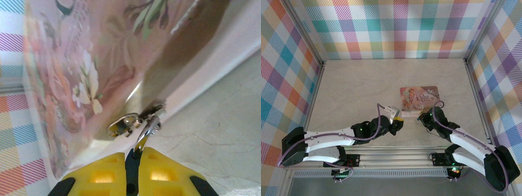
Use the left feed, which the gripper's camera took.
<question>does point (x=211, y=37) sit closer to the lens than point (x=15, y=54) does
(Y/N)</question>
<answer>Y.</answer>
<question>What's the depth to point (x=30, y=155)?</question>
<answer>~71.6 centimeters.</answer>
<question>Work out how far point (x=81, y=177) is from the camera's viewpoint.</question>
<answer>~6.3 centimeters.</answer>
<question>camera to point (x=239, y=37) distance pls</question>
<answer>~10.2 centimeters.</answer>
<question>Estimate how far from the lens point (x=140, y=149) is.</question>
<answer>~8.7 centimeters.</answer>
